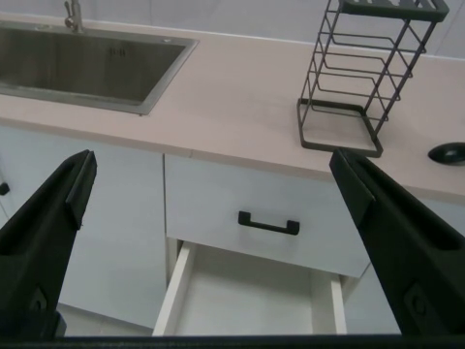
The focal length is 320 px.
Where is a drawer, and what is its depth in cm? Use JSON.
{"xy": [237, 294], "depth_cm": 73.7}
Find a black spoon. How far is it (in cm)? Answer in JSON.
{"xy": [450, 153], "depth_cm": 46.7}
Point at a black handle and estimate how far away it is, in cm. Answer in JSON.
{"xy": [292, 229], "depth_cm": 52.7}
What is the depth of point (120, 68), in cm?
89.1
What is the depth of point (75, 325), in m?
0.991
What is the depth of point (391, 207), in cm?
9.6
